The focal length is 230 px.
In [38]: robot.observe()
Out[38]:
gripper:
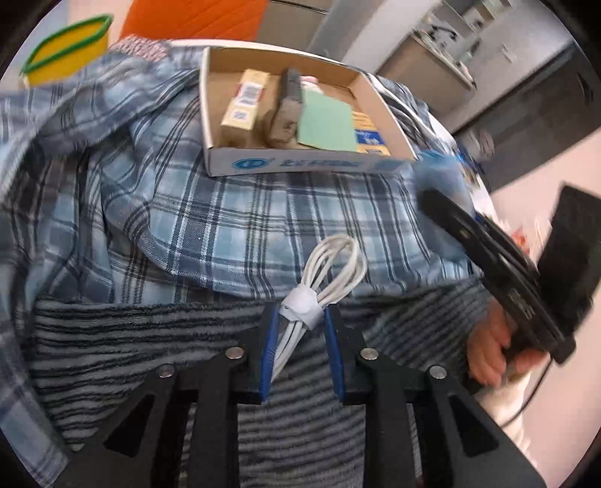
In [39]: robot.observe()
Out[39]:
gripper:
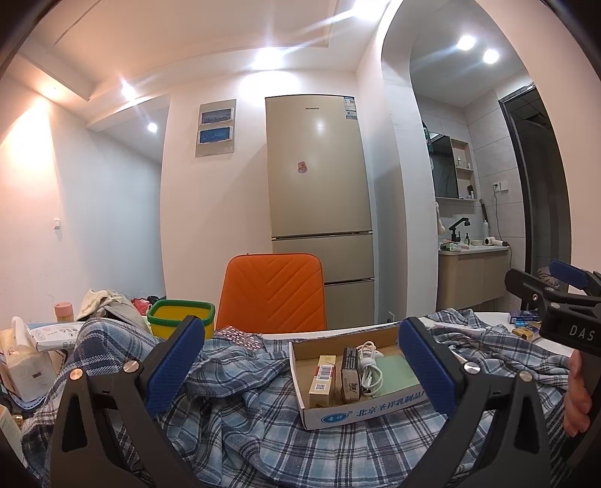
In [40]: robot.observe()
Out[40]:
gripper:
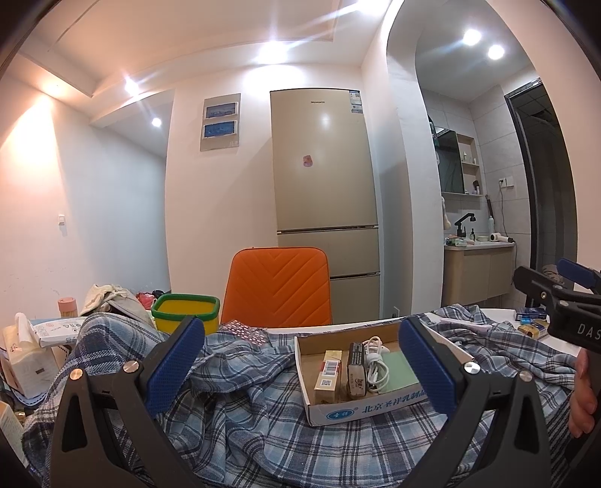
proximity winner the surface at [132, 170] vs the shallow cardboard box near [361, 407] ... The shallow cardboard box near [361, 407].
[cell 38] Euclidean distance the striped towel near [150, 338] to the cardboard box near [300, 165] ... 18.4 cm.
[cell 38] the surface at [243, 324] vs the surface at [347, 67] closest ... The surface at [243, 324].
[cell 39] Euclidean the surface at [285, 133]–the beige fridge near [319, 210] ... 44.5 cm.
